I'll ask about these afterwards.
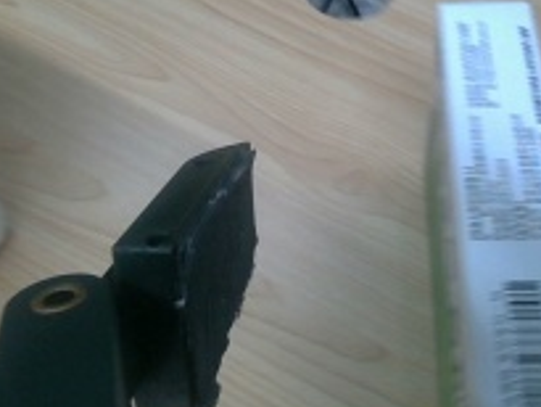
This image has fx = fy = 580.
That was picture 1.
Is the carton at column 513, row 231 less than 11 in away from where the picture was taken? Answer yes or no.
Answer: yes
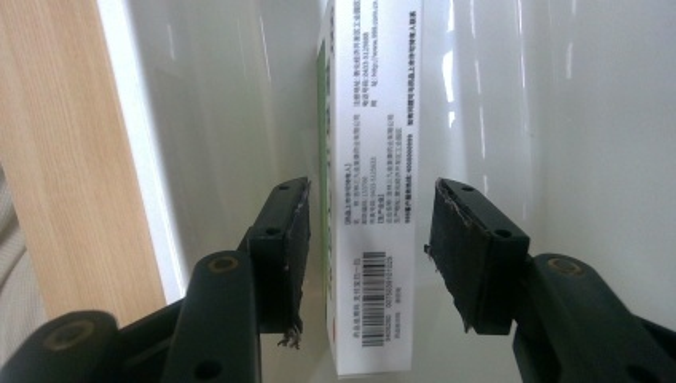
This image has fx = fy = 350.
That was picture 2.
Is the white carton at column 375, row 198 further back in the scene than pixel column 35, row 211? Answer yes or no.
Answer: no
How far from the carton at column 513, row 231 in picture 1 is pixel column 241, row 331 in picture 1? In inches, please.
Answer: 4.8
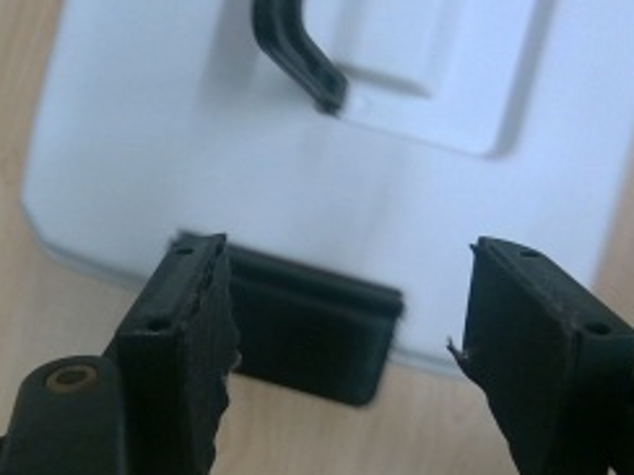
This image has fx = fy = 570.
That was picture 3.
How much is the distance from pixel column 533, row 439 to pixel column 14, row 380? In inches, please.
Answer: 12.3
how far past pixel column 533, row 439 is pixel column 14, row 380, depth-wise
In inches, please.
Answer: 9.1
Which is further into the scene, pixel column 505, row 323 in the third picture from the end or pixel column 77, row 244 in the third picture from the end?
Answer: pixel column 77, row 244 in the third picture from the end
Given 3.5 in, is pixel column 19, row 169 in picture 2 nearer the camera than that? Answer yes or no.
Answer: no
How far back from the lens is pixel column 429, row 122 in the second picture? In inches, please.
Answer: 8.3
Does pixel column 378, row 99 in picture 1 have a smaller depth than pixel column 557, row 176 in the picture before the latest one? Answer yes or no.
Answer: no
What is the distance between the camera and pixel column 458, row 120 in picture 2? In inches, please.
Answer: 8.3
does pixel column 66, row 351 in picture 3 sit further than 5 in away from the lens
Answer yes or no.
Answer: yes
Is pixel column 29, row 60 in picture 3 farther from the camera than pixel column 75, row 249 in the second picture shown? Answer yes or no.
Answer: yes
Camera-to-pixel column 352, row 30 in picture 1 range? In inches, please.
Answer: 11.5
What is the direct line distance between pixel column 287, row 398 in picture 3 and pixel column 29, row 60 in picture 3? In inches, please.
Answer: 9.4
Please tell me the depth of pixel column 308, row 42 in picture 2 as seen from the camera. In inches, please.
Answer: 8.0
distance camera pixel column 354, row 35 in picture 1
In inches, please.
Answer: 11.4
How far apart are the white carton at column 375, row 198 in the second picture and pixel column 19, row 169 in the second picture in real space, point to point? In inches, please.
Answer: 9.6
